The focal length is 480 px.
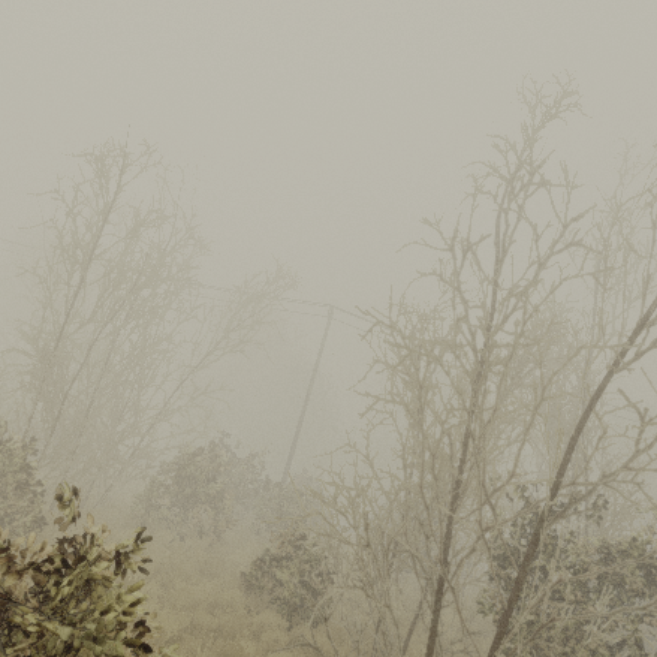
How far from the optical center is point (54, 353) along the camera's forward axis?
40.7ft

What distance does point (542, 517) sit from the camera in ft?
22.4

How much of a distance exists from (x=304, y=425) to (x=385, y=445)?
8.28 metres

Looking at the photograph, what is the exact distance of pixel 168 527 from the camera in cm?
1684

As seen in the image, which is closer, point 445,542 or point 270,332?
point 445,542

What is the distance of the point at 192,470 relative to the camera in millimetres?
17022

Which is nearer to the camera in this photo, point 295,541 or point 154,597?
point 154,597

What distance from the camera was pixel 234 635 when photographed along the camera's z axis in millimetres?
10221

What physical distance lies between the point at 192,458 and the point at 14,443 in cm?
725

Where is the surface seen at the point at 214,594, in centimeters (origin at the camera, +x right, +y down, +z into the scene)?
(-259, 602, 1144)

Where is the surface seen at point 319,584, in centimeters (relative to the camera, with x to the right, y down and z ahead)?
(-23, 624, 1233)

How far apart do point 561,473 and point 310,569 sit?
7.51m

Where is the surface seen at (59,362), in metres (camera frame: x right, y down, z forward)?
(-7.40, 0.93, 13.28)

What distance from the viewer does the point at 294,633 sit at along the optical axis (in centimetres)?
1117

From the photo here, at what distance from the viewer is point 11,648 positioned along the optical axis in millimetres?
3988

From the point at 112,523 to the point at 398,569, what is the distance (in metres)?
10.7

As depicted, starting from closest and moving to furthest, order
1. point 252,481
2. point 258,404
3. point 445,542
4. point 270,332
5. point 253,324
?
point 445,542, point 253,324, point 252,481, point 258,404, point 270,332

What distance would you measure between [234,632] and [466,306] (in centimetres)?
805

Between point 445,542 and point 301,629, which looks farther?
point 301,629

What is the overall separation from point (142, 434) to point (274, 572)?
598cm

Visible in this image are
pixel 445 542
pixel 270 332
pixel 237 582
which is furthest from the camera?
pixel 270 332
